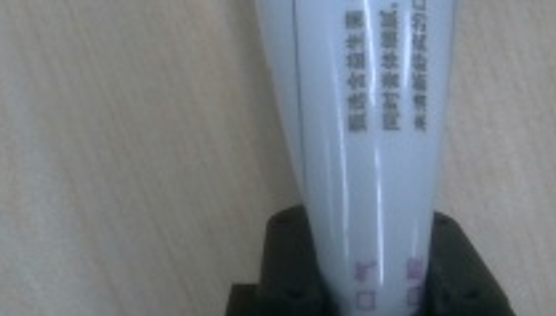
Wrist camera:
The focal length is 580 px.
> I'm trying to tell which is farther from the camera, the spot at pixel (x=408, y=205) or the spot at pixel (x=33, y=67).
The spot at pixel (x=33, y=67)
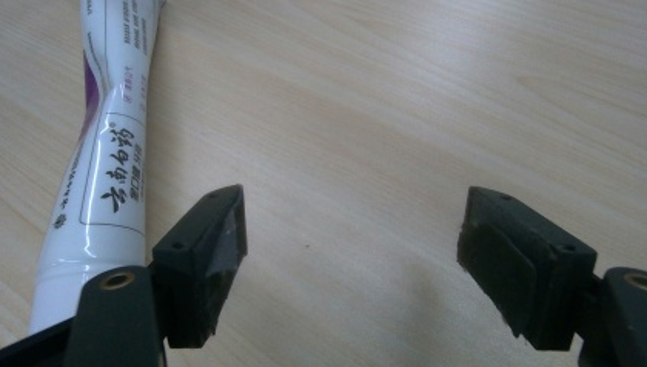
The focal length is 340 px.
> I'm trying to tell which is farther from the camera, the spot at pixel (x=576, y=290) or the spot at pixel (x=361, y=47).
The spot at pixel (x=361, y=47)
